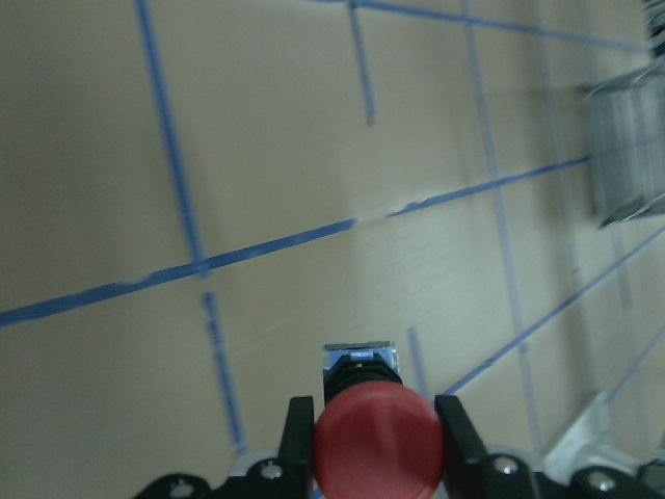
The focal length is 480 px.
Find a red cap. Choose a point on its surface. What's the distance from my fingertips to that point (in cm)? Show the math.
Where the fingertips would meet: at (372, 424), depth ≈ 16.0 cm
Red cap: at (377, 431), depth ≈ 13.4 cm
Forward = object depth − fingertip depth = 13.4 − 16.0 = -2.6 cm
Right of the fingertips ≈ -0.1 cm
Down from the fingertips ≈ -0.7 cm
Distance = √(forward² + right² + down²) = √((-2.6)² + (-0.1)² + (-0.7)²) = 2.7 cm
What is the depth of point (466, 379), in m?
0.65
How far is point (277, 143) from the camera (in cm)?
49.5
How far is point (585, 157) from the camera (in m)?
1.01
